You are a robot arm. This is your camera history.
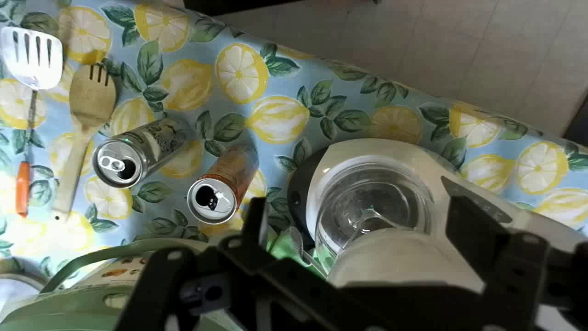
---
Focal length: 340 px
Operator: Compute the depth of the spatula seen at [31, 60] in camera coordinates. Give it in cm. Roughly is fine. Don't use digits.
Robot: forty-seven centimetres
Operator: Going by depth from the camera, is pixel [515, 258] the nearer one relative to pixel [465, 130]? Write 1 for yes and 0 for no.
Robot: 1
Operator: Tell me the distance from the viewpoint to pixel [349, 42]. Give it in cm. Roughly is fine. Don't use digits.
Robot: one hundred twenty-one centimetres
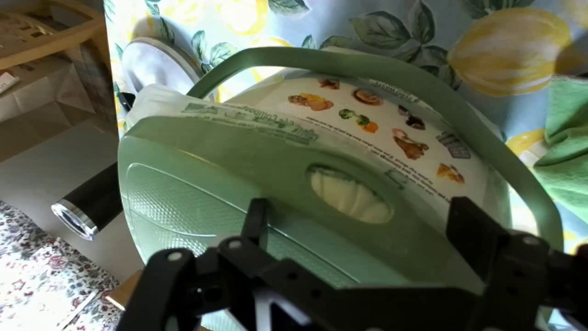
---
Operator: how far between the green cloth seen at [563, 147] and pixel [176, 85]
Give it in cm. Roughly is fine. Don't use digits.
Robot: forty-three centimetres
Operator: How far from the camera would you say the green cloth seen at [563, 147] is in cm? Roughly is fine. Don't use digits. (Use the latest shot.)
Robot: twenty-five centimetres
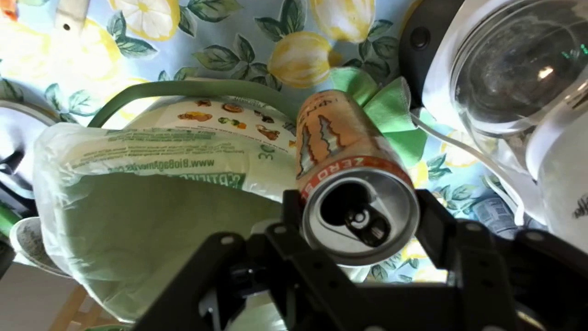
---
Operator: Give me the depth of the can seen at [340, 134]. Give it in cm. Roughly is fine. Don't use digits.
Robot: eighteen centimetres
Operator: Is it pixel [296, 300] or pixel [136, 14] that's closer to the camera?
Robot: pixel [296, 300]
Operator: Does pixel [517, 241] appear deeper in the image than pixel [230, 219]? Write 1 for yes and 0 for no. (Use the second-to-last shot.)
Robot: 0
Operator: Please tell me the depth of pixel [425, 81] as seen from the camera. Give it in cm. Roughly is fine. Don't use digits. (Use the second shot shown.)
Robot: twenty-one centimetres
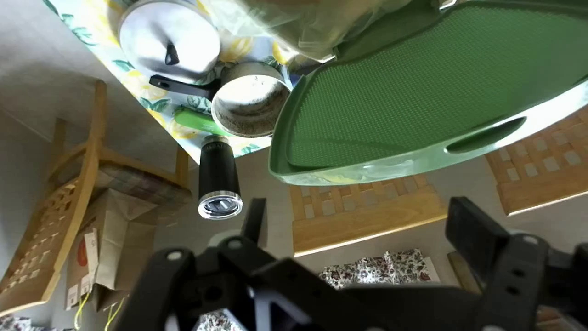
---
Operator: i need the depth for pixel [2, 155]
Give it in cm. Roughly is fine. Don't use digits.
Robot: one hundred forty-eight centimetres
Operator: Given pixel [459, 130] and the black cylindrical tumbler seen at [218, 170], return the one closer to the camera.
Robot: pixel [459, 130]
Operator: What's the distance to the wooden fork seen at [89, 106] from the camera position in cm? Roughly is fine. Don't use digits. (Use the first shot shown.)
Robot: forty-nine centimetres
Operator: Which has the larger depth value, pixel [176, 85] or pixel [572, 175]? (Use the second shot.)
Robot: pixel [176, 85]
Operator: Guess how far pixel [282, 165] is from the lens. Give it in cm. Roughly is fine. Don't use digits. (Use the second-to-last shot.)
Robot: twenty-seven centimetres
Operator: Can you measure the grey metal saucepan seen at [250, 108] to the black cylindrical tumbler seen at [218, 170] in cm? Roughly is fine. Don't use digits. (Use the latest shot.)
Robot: fifteen centimetres
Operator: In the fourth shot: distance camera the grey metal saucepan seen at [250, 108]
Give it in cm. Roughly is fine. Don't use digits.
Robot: seventy-three centimetres
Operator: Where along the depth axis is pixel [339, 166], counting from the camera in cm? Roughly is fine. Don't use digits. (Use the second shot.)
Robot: sixteen centimetres
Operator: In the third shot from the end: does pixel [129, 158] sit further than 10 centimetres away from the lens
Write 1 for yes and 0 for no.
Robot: 1
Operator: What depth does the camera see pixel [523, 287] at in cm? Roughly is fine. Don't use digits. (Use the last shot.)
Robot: nine centimetres
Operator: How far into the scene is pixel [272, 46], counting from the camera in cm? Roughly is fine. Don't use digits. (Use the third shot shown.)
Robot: thirty-nine centimetres
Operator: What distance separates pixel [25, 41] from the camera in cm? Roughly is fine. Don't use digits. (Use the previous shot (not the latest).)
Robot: forty centimetres
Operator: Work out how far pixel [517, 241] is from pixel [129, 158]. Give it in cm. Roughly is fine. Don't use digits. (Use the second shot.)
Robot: twenty centimetres
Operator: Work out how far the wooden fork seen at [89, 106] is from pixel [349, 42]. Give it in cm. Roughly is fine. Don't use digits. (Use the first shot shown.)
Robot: ninety-five centimetres
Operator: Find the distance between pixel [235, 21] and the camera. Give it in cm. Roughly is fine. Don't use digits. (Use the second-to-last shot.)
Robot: thirty-eight centimetres
